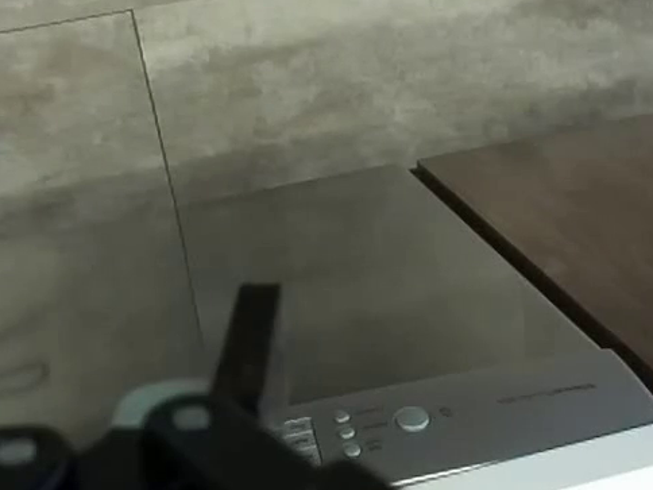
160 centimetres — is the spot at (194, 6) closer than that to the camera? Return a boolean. true
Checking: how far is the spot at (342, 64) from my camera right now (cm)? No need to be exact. 128 centimetres
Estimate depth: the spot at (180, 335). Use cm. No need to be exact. 81 centimetres
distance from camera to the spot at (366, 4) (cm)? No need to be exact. 126 centimetres
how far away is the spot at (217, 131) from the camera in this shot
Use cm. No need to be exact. 128 centimetres
